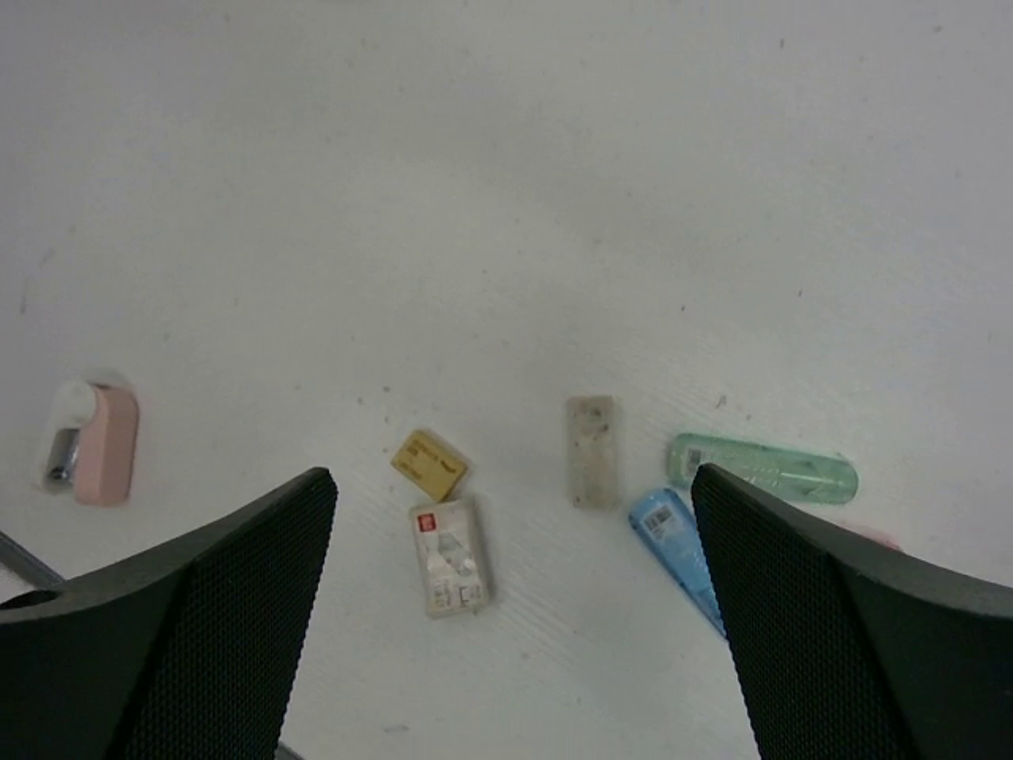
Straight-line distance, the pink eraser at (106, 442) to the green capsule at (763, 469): 33.4 cm.
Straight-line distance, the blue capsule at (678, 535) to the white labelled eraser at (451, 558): 10.8 cm.
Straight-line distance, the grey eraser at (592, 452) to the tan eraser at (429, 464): 8.1 cm.
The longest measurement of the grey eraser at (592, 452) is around 5.4 cm.
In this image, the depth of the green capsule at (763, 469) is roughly 28.8 cm.
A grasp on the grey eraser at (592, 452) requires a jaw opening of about 2.4 cm.
